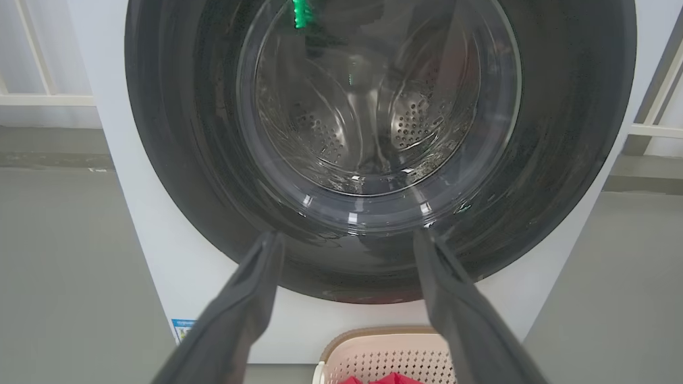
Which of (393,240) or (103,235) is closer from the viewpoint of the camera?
(393,240)

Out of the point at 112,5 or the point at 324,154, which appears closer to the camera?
the point at 112,5

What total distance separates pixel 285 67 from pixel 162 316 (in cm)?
57.0

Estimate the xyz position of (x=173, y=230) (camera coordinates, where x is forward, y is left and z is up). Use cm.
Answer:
(42.1, 21.1, -4.8)

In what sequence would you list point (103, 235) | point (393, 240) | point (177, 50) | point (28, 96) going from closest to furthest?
point (177, 50) → point (393, 240) → point (103, 235) → point (28, 96)

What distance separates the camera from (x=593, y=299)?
0.736 m

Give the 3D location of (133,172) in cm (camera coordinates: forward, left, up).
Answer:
(37.9, 23.6, 2.2)

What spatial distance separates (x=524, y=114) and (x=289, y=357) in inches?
19.65

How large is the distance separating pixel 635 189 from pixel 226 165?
153.2cm

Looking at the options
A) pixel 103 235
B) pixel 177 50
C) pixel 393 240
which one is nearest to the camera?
pixel 177 50

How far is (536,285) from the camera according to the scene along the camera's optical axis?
1.573 ft

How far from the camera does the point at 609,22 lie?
0.266 meters

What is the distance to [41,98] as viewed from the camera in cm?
114.9

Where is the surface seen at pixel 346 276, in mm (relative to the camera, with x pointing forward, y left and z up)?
(421, -7, -106)

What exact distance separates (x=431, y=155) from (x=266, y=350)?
40.6cm

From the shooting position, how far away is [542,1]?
0.892 feet

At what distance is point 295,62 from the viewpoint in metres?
0.350

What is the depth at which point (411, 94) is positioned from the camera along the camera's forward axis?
14.41 inches

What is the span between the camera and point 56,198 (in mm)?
1012

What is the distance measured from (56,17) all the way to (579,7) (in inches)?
54.91

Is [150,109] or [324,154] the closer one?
[150,109]

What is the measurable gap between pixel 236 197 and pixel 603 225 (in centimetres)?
114.0

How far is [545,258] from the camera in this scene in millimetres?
454
